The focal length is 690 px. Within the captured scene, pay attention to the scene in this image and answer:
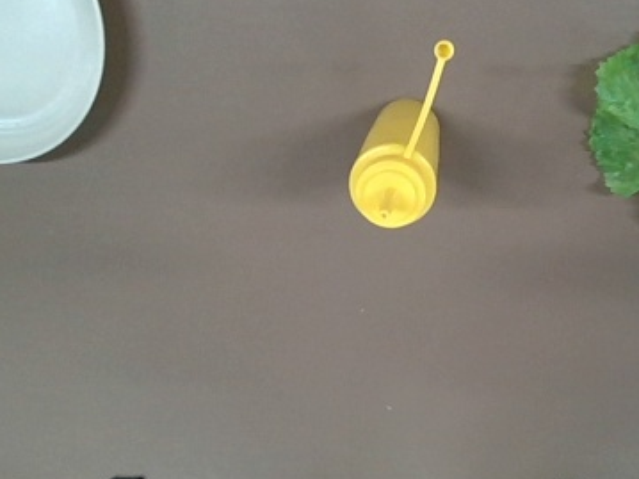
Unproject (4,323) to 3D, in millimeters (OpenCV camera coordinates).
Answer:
(-267, 72, 620)

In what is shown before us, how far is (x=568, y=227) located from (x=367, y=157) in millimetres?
214

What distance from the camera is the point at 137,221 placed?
1.847 ft

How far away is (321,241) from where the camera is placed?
543mm

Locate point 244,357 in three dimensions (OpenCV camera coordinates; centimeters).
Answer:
(-6.2, 10.0, 59.5)

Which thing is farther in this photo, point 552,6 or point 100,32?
point 100,32

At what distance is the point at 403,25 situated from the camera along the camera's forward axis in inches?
18.58

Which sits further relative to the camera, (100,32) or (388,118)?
(100,32)

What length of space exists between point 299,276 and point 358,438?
6.43 inches

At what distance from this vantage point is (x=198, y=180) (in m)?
0.541

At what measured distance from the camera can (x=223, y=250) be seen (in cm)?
56.1

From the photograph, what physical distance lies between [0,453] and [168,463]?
0.160m

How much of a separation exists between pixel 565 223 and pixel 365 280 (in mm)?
161

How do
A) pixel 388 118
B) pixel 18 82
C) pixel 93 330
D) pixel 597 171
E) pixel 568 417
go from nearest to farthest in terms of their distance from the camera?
pixel 388 118, pixel 597 171, pixel 18 82, pixel 568 417, pixel 93 330

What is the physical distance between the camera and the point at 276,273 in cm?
56.0

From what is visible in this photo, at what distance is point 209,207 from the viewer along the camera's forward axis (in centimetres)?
54.8

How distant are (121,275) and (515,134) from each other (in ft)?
1.095

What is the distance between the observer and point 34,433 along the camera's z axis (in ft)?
2.174

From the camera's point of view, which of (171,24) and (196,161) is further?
(196,161)

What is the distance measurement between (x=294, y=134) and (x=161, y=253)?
15.1 cm

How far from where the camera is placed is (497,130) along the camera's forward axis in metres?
0.487

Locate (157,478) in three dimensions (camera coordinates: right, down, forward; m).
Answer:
(-0.150, 0.224, 0.662)

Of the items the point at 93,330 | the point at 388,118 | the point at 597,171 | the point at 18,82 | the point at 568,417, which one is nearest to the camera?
the point at 388,118
